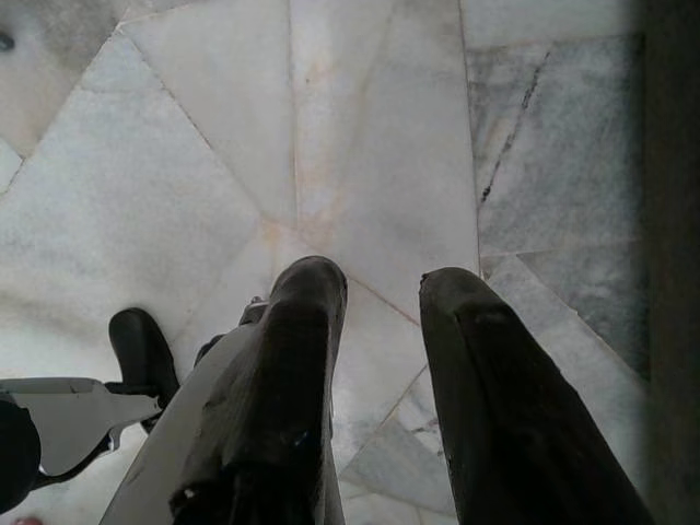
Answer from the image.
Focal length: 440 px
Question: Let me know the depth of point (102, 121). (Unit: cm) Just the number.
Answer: 63.0

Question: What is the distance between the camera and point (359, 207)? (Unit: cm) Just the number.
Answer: 64.2

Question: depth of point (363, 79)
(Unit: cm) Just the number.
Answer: 63.1

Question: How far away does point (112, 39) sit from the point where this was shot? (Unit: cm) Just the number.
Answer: 62.3

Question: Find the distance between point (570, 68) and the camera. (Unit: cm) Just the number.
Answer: 63.3

